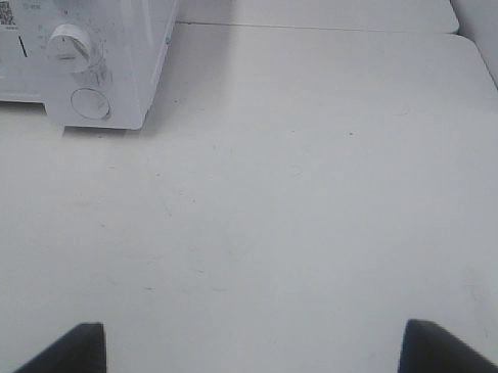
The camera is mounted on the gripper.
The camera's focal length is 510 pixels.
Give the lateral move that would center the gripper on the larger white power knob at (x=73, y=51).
14.5 centimeters left.
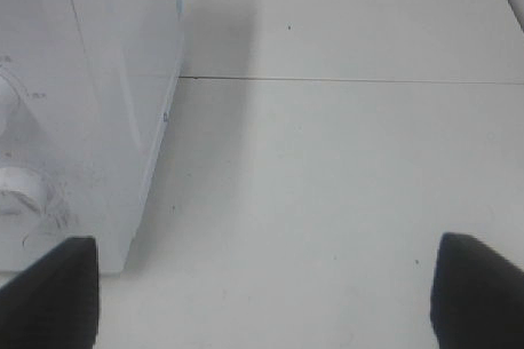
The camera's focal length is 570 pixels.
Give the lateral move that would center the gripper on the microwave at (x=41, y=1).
10.1 centimeters left.
